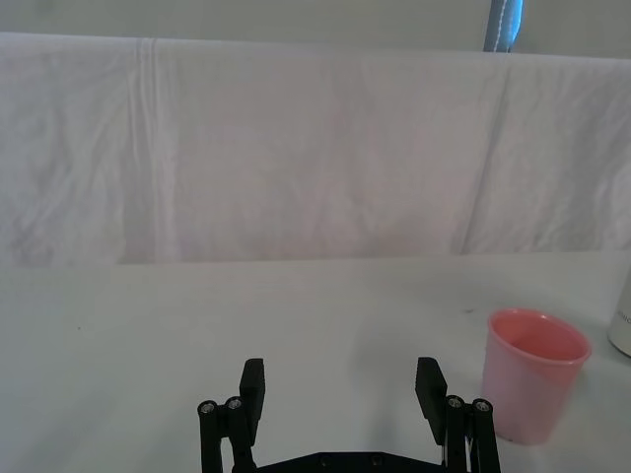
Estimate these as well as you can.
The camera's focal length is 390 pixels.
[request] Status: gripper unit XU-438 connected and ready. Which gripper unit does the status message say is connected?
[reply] XU-438
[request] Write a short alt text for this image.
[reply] A robot gripper over a white table near a pink cup, with a white sheet behind.
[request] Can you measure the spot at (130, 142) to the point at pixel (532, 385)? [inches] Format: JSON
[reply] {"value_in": 21.0}
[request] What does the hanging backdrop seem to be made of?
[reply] White fabric
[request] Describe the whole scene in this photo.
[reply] A black two-fingered gripper reaches over a plain pale surface, with a pink cup standing to its right. Part of a whitish object shows at the right edge. A white cloth hangs across the back, with a bit of something blue above it.
